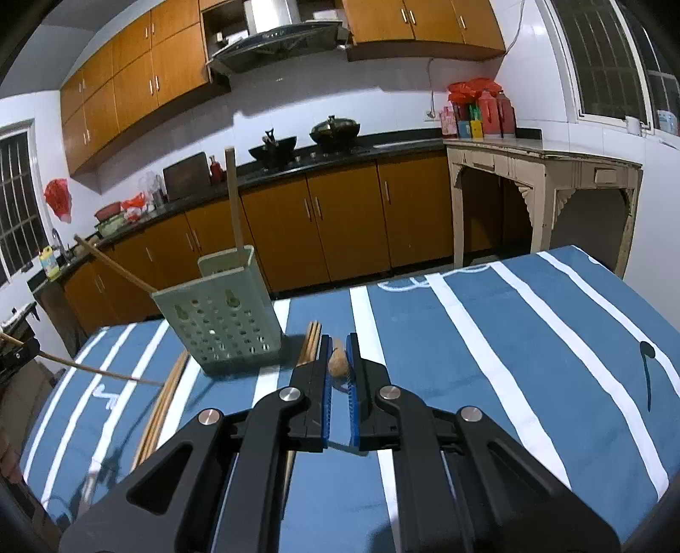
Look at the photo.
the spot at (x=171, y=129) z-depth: 158.1 cm
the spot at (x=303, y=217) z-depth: 143.9 cm
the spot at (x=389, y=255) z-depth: 159.2 cm
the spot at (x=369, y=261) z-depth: 160.7 cm
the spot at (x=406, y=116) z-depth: 167.2 cm
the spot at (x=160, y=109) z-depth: 123.3 cm
